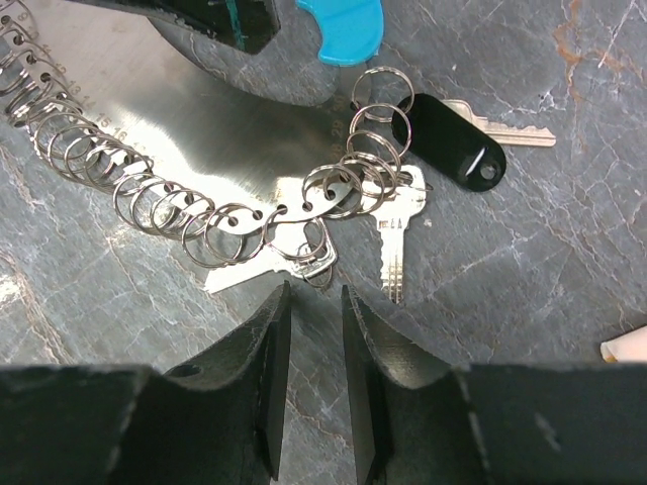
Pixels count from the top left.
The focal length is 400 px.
The depth of the spot at pixel [44, 224] is 157 millimetres.
From the spot at pixel [44, 224] to the spot at pixel [79, 451] it is 159 millimetres.
Between the spot at pixel [79, 451] and the spot at pixel [267, 204], the one more in the foreground is the spot at pixel [79, 451].
From the lens, the spot at pixel [100, 279] is about 155 millimetres away.
The camera sees the spot at pixel [174, 352] at a depth of 154 millimetres.
The distance between the camera and the spot at pixel [165, 207] comes out to 156 millimetres.
The range from the camera to the spot at pixel [307, 427] is 152 millimetres.
